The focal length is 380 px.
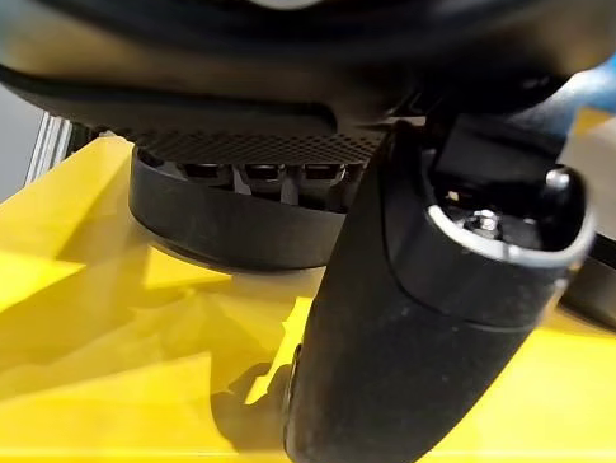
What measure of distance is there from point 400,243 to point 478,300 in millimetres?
15

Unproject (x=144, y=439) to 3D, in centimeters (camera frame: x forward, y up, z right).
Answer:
(10.2, -5.6, -4.4)

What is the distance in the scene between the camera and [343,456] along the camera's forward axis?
85mm

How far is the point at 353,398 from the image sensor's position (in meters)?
0.08

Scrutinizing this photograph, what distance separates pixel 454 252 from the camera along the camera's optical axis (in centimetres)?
6.0

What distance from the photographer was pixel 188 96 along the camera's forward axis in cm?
6.1

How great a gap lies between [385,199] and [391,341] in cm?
2.6

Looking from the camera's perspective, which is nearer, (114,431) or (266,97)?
(266,97)

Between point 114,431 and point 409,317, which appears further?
point 114,431

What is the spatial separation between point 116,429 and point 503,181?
0.364ft

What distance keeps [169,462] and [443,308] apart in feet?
0.28

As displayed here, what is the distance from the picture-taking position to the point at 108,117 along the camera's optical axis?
0.06 metres

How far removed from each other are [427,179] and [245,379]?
0.279ft

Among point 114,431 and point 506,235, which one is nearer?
point 506,235

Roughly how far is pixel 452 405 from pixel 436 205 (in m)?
0.04

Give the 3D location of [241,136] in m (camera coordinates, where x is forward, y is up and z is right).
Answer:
(0.080, 0.020, -0.014)

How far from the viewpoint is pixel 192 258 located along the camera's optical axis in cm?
17.5

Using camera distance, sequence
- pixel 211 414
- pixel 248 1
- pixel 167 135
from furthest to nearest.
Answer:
pixel 211 414
pixel 167 135
pixel 248 1

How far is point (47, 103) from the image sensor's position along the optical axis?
0.201 ft

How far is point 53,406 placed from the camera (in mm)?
103

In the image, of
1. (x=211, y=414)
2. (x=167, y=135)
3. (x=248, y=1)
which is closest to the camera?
(x=248, y=1)

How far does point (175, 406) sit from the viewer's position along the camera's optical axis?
10.9 centimetres

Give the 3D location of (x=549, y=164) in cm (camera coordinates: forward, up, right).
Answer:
(6.2, 1.0, 3.8)
